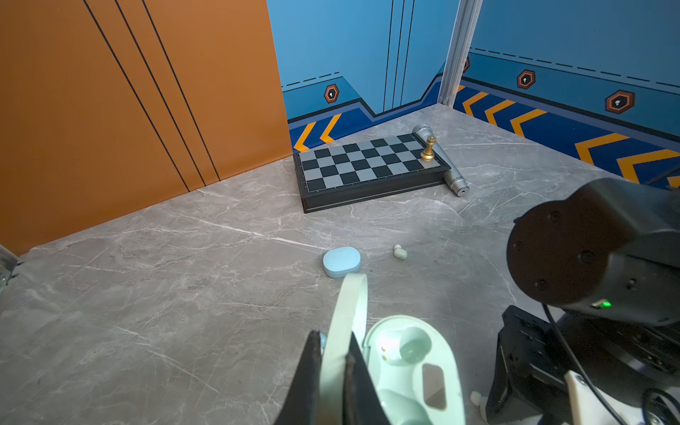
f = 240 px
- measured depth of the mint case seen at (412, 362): 10.7 cm
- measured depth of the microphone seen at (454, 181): 48.7 cm
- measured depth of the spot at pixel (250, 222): 47.3 cm
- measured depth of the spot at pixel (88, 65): 38.5 cm
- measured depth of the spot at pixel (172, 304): 36.2 cm
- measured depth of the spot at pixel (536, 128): 66.6 cm
